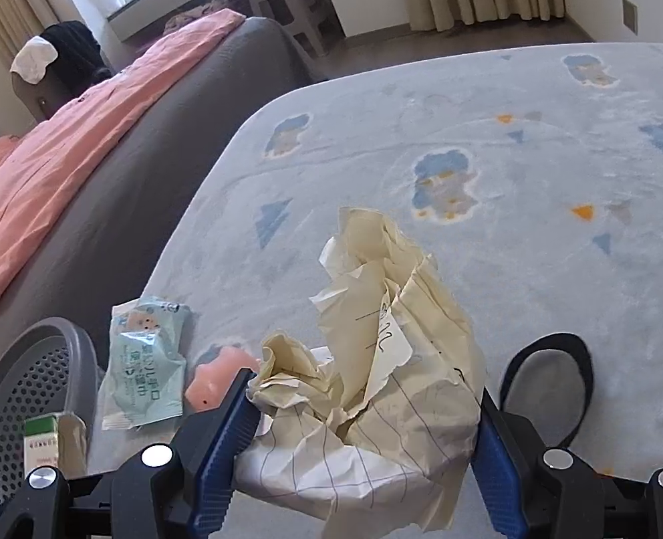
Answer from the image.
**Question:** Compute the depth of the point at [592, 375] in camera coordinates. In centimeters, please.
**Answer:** 15.5

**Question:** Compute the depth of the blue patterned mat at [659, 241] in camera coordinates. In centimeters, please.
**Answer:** 19.6

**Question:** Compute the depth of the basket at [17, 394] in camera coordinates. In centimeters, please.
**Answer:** 39.0

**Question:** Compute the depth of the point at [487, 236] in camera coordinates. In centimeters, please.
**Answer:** 25.3

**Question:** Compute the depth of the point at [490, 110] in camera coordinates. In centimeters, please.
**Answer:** 34.1

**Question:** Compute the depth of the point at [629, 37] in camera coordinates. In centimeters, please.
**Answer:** 80.1

